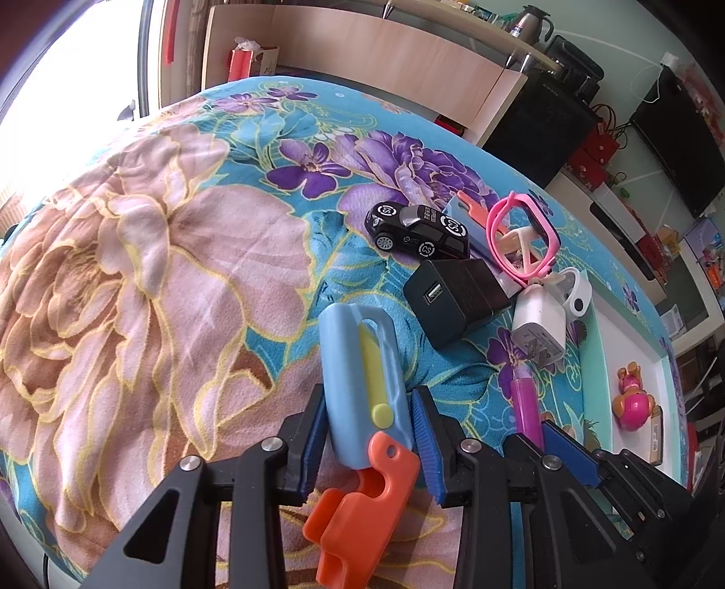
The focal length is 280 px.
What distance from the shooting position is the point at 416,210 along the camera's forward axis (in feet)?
0.54

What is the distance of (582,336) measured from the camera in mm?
197

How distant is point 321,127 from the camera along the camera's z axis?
231 mm

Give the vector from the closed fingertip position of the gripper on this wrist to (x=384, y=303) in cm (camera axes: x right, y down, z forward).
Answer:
(0.9, -4.4, 2.1)

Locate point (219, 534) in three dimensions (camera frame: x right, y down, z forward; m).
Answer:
(-0.061, 0.088, 0.076)

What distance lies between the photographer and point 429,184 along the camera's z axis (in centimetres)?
23.8

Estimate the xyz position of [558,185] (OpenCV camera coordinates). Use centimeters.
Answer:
(91.6, -64.9, 99.5)

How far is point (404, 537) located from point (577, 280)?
0.21m

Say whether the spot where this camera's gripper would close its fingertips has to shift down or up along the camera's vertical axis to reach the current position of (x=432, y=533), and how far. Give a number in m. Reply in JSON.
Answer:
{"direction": "down", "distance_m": 0.066}

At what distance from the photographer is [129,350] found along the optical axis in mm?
96

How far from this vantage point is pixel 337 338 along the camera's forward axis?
114 millimetres

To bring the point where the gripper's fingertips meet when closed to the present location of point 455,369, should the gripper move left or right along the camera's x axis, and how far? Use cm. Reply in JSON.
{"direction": "right", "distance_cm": 4.8}

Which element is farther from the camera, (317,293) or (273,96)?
(273,96)

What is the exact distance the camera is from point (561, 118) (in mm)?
721

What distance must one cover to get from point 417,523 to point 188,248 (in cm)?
18.0

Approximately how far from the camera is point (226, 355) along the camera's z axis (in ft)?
0.37

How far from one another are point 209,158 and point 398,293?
17.3 centimetres

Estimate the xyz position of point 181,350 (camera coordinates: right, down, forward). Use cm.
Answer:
(-8.6, 1.4, 10.6)

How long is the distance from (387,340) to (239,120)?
0.825 feet

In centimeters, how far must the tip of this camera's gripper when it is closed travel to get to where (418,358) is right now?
3.2

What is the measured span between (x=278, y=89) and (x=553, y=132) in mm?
1172

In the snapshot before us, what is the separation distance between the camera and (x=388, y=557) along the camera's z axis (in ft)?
0.30

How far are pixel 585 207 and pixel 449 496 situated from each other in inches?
61.45

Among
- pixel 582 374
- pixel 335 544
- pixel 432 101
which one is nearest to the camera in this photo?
pixel 335 544

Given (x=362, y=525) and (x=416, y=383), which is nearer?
(x=362, y=525)

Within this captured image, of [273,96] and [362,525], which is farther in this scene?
[273,96]

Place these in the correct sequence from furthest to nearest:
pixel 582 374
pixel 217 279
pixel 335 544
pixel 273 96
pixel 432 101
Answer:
1. pixel 432 101
2. pixel 273 96
3. pixel 582 374
4. pixel 217 279
5. pixel 335 544
